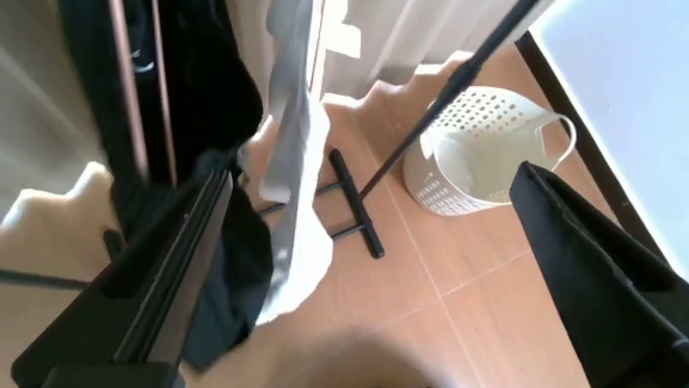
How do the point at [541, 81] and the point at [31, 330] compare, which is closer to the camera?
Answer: The point at [31, 330].
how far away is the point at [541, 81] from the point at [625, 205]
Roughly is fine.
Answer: Approximately 0.6 meters.
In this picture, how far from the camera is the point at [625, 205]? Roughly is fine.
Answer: Approximately 1.4 meters.
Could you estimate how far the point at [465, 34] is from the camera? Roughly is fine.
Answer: Approximately 1.3 meters.
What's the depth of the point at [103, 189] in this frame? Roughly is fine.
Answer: Approximately 1.2 meters.
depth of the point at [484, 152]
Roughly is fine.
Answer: Approximately 1.4 meters.
